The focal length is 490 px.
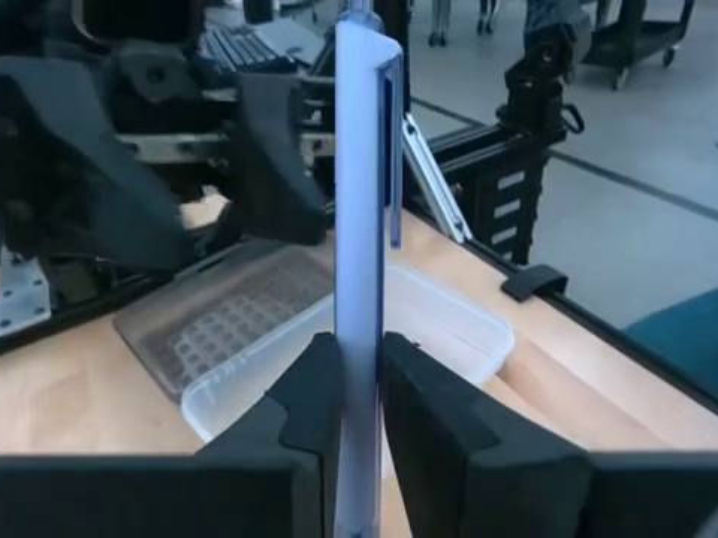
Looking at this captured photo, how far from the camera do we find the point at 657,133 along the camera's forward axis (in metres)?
2.57

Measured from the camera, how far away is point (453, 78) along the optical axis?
3305 mm

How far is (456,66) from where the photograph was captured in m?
3.53

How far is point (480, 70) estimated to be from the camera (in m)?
3.40

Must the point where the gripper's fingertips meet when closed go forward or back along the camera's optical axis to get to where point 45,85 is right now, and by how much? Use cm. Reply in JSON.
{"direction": "forward", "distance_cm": 1.9}

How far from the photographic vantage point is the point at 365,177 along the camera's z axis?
10.0 centimetres

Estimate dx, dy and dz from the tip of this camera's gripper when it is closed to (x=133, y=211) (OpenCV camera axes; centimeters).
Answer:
(-5.6, -3.4, 0.4)

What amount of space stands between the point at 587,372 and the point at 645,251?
1.66m

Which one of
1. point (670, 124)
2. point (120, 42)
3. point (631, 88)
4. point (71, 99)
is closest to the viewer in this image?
point (71, 99)

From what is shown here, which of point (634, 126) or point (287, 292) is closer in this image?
point (287, 292)

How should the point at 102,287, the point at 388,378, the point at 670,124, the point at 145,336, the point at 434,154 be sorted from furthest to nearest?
the point at 670,124
the point at 434,154
the point at 102,287
the point at 145,336
the point at 388,378

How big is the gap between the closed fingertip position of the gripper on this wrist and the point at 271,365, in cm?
27.5

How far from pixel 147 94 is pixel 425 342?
0.29m

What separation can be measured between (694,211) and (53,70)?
2.32 meters

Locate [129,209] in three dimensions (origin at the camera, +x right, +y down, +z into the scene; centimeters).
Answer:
(-5.7, -1.5, 11.5)

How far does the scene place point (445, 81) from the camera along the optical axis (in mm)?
3262

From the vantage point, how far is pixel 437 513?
71 millimetres

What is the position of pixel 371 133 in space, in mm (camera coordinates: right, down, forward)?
(2, -28, 100)

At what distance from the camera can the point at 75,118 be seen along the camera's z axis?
129 millimetres

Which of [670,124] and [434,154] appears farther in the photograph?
[670,124]

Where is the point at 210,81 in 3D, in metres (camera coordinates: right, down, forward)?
(-0.059, -0.074, 0.186)

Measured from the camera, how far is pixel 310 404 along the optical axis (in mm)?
71

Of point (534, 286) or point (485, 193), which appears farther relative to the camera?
point (485, 193)

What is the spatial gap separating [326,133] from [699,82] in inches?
145.11

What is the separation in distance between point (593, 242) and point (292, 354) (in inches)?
68.57

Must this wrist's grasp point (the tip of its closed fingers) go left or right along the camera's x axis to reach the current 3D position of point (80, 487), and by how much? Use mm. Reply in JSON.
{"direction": "left", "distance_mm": 21}

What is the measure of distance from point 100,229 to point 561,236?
1.97 m
